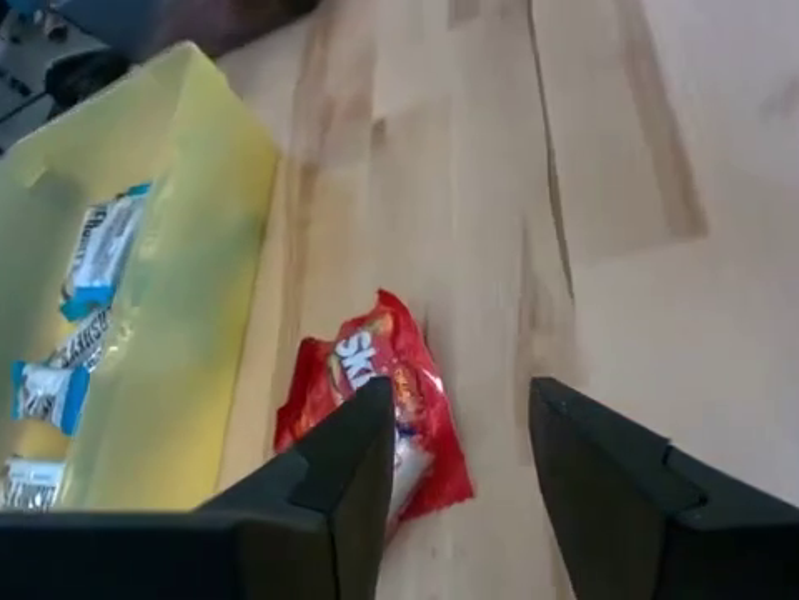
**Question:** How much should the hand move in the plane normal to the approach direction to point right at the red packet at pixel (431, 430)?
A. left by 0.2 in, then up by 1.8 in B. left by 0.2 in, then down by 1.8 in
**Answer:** B

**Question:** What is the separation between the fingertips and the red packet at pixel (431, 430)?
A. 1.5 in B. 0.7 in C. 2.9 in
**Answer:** C

